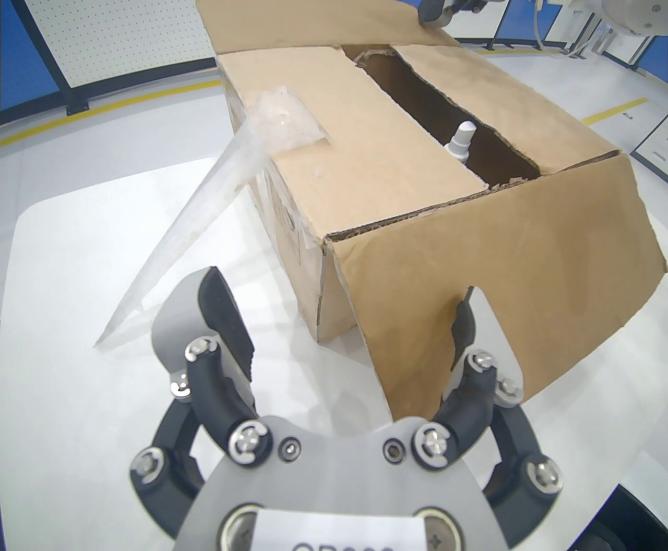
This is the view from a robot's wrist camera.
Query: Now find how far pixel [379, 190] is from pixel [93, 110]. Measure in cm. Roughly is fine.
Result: roughly 220 centimetres
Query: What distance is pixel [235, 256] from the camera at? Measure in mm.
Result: roughly 291 millimetres
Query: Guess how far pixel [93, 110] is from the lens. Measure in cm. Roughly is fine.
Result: roughly 139 centimetres
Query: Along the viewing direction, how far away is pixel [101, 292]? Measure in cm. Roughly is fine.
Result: roughly 26 centimetres
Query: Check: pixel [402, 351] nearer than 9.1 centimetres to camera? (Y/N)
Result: N
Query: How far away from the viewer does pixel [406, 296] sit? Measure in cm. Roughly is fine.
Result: roughly 12 centimetres
